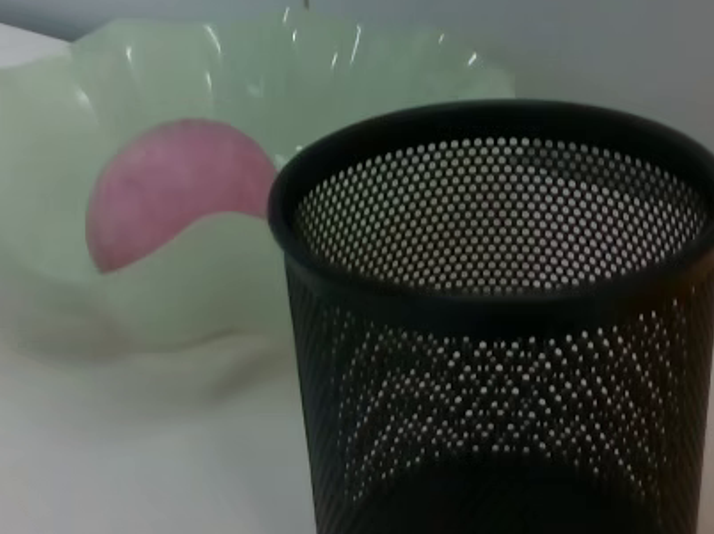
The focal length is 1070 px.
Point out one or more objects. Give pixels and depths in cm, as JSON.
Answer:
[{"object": "holder", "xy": [501, 373], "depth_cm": 17.3}]

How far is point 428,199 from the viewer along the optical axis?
9.41 inches

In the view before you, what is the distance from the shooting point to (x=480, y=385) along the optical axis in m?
0.18

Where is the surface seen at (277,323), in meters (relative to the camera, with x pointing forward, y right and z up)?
(0.335, -0.025, -0.018)

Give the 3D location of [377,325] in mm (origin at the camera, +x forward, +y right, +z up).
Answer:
(174, 3, -9)

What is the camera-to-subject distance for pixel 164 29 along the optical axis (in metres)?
0.45

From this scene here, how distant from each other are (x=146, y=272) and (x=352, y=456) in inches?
4.22

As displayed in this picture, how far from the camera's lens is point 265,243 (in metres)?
0.29

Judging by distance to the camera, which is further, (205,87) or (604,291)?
(205,87)

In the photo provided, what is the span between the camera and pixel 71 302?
312 millimetres

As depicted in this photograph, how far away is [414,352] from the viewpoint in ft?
0.57

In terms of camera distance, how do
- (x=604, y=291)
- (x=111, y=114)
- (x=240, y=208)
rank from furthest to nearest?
(x=111, y=114), (x=240, y=208), (x=604, y=291)

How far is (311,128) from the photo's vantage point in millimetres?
454

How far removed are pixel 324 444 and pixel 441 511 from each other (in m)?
0.03

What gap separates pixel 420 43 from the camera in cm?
42.8

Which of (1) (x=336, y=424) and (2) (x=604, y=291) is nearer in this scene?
(2) (x=604, y=291)

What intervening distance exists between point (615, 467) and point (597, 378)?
0.02 m

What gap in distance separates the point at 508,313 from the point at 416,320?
14 millimetres
